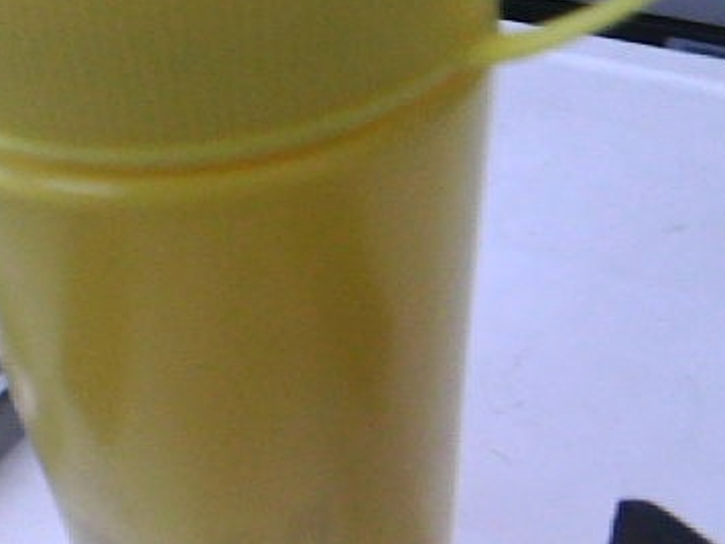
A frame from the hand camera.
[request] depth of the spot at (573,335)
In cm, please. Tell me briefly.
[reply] Relative to the camera, the spot at (573,335) sits at a depth of 27.2 centimetres.
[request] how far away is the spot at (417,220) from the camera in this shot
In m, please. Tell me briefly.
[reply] The range from the camera to the spot at (417,220) is 0.109 metres.
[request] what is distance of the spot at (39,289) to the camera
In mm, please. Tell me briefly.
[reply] Measured from the camera, the spot at (39,289) is 100 millimetres away.
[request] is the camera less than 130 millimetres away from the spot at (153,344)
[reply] Yes.
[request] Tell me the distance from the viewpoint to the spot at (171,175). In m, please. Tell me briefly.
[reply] The spot at (171,175) is at a depth of 0.088 metres.
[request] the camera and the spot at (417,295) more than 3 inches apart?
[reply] Yes.
